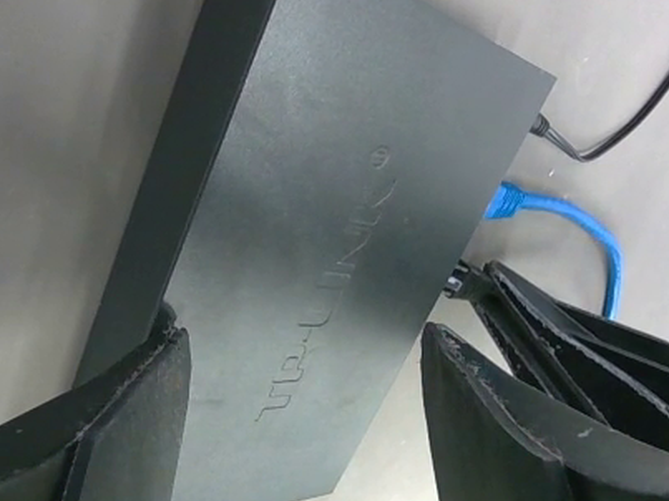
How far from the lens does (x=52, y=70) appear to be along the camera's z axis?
127mm

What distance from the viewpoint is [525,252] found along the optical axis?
0.927ft

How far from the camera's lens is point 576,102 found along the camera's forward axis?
9.73 inches

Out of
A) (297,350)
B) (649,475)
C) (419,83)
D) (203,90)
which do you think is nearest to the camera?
(649,475)

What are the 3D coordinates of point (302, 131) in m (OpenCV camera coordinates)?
(-0.007, -0.026, 0.144)

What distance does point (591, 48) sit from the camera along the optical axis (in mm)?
235

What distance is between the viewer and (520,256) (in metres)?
0.281

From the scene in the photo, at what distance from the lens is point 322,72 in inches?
5.51

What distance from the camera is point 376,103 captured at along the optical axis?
6.04 inches

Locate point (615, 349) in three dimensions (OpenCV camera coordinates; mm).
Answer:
(101, 36, 239)

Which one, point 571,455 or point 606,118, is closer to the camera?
point 571,455

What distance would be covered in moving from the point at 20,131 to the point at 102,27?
0.089ft

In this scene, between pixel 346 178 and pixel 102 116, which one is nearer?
pixel 102 116

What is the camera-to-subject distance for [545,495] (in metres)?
0.072

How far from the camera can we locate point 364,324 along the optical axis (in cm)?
19.6

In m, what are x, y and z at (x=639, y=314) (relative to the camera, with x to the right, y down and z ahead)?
(0.189, 0.040, 0.411)

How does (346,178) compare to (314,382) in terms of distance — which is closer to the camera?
(346,178)

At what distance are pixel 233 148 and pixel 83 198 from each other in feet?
0.127

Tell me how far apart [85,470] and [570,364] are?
0.182 m

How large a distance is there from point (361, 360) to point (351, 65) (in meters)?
0.097

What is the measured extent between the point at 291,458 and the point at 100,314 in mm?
83

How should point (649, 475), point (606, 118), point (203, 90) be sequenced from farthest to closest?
point (606, 118) → point (203, 90) → point (649, 475)

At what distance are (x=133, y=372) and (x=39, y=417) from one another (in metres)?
0.023
